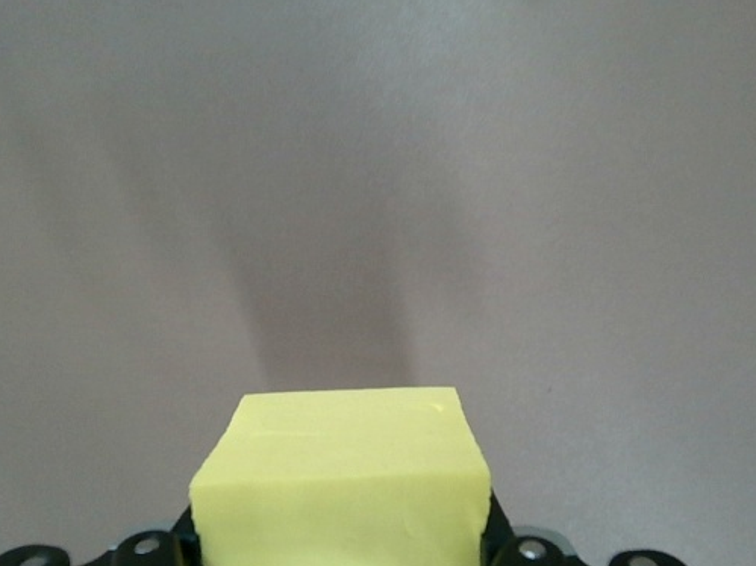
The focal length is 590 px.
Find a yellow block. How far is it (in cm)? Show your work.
Location: (341, 503)
Endpoints: (194, 517), (485, 517)
Apparent span = 485 − 194 = 291 px
Actual span ≈ 6.2 cm
Distance from the camera = focal length × actual span ÷ apparent span = 590 × 6.2 ÷ 291 = 12.6 cm
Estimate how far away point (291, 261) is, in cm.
26.6
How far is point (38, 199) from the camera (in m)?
0.28
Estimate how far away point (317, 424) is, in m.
0.15
